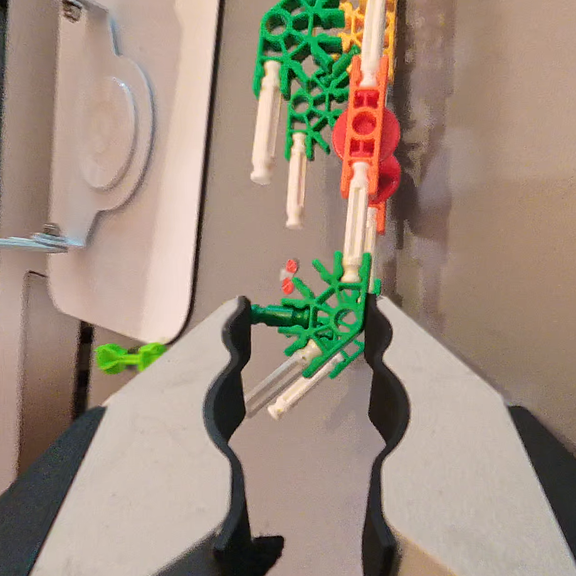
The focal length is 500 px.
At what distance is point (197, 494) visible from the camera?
73 mm

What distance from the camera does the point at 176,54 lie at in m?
0.279

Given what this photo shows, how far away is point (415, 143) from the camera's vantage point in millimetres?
186

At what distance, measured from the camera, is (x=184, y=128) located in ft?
0.894

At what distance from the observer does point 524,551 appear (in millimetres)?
62

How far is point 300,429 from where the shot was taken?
0.213 meters

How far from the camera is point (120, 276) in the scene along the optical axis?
0.310m

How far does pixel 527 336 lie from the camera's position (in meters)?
0.153
